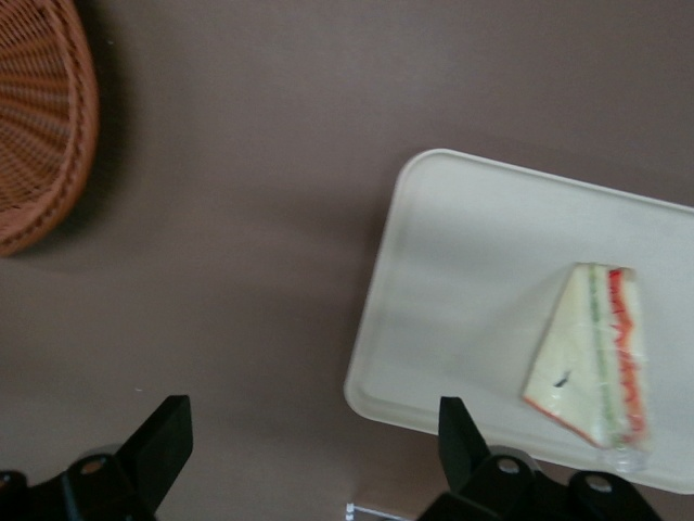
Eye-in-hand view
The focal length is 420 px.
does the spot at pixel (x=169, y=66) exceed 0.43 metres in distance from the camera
No
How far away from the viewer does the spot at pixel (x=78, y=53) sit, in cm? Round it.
29 centimetres
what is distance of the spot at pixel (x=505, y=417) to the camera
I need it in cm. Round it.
41 centimetres
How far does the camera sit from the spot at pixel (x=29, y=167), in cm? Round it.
36 centimetres
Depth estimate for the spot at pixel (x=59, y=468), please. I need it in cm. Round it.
49 centimetres
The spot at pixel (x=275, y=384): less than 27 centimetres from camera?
No
